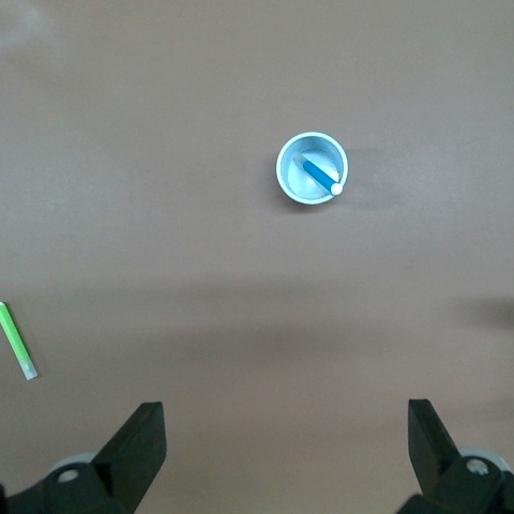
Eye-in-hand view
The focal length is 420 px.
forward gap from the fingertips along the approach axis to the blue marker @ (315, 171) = 40.7 cm
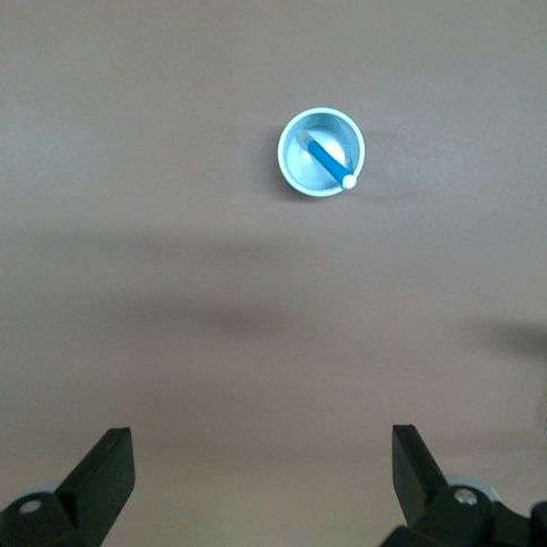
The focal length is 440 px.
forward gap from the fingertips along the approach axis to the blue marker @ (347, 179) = 29.5 cm
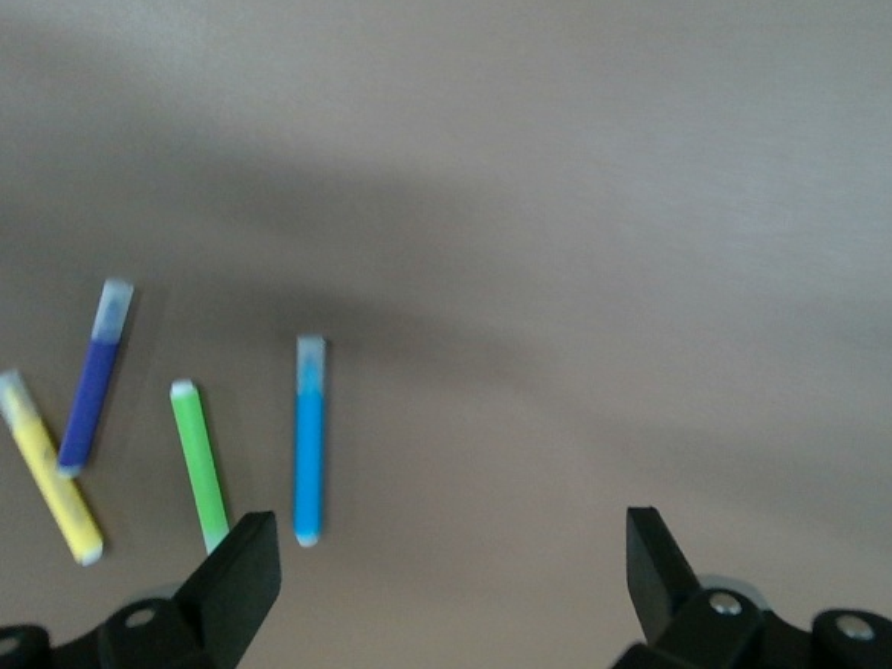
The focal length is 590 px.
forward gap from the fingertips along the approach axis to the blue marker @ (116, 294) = 19.5 cm
